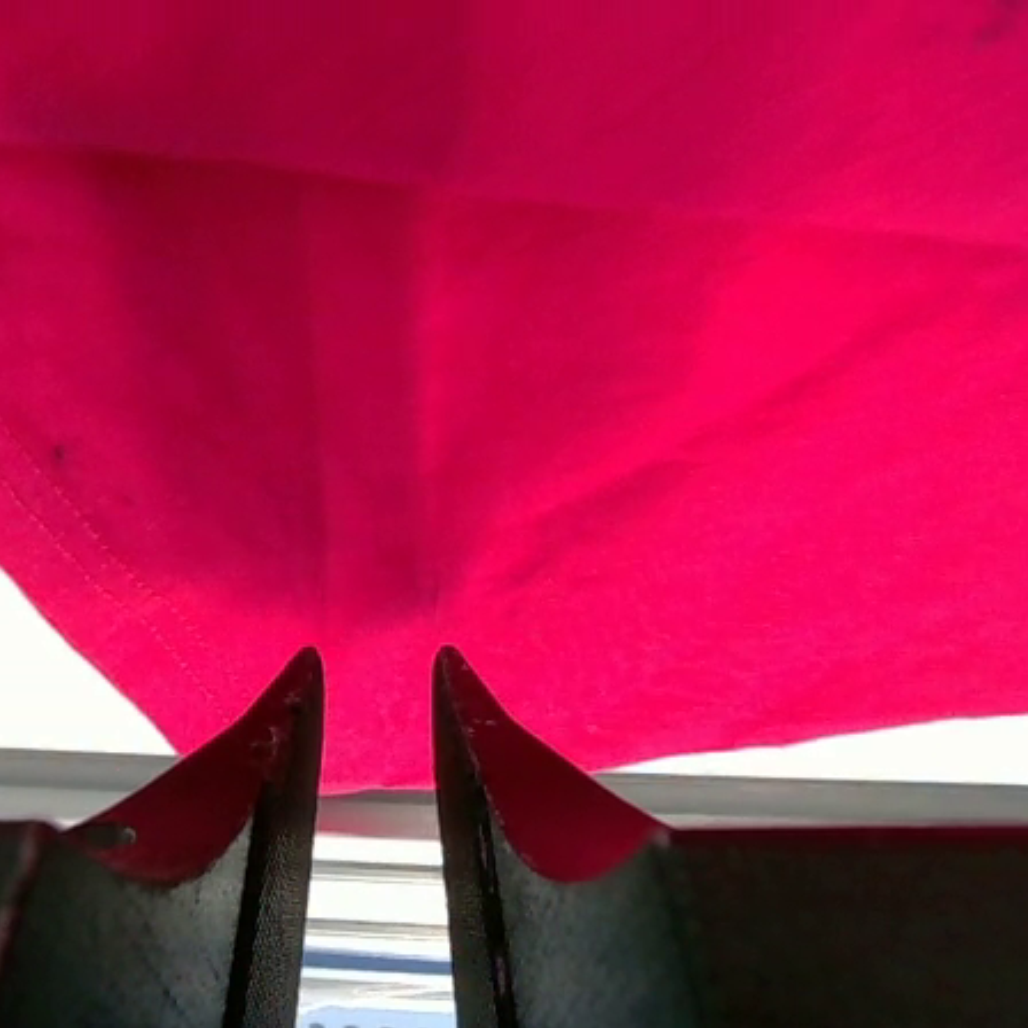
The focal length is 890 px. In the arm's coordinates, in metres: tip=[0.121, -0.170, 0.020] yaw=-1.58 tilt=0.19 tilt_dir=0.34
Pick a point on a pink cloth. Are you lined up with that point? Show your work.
Pink cloth: pixel (643, 354)
Spot straight below the gripper: (376, 622)
Error right in the image ≈ 0.037 m
Error up in the image ≈ 0.051 m
Image right, in the arm's axes = (cos(yaw), sin(yaw)) = (cos(-1.58), sin(-1.58)) = (-0.009, -1.000)
Image up, in the arm's axes = (-sin(yaw), cos(yaw)) = (1.000, -0.009)
Move = error right × image right + error up × image up = 0.037 × (-0.009, -1.000) + 0.051 × (1.000, -0.009) = (0.051, -0.037) m
Target = tip + move = (0.121, -0.170) + (0.051, -0.037) = (0.172, -0.207) m
Distance to move = √(0.051² + (-0.037)²) = 0.063 m
Lined up (within 0.02 m)? 0.063 ≥ 0.02, so no
